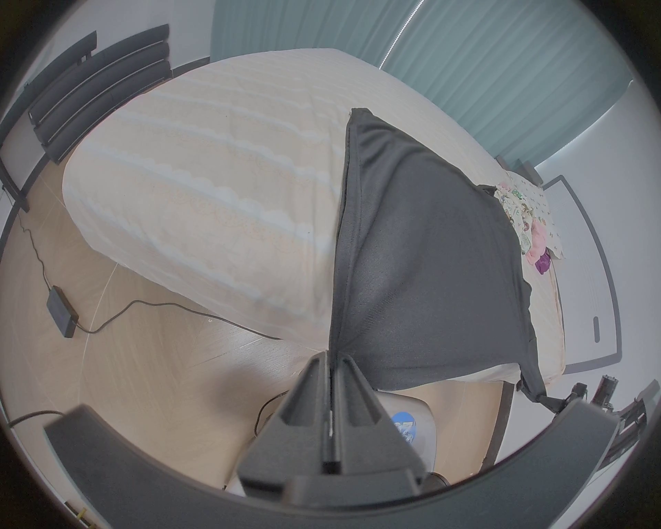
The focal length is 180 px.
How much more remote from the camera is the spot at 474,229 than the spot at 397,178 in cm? The gap is 3.4 cm.
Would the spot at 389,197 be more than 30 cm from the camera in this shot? no
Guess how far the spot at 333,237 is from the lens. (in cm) 17.6 cm or so.
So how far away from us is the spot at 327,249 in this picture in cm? Roughly 17.0 cm.
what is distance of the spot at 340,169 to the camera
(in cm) Roughly 21.7 cm.
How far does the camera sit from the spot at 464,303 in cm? Somewhere near 19.6 cm.
